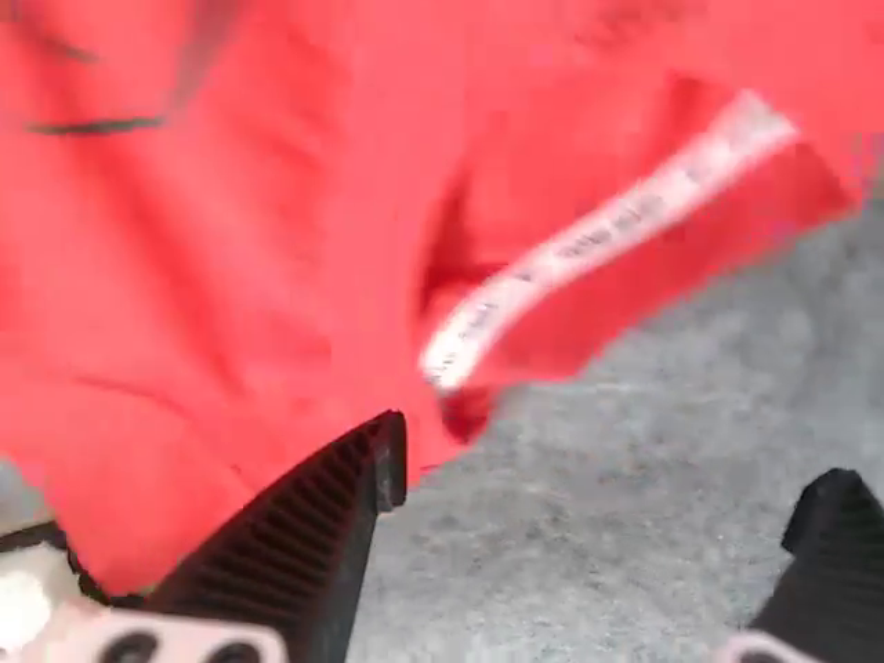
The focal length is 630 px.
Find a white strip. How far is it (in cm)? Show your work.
Pixel: (608, 242)
Opposite edges: (422, 371), (774, 112)
Span in pixels = √((774 − 422)² + (371 − 112)²) = 437 px
Actual span ≈ 10.4 cm
Distance = focal length × actual span / span in pixels = 630 × 10.4 / 437 = 15.0 cm
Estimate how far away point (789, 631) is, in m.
0.07
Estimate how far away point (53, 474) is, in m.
0.23
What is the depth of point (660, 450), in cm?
18.3
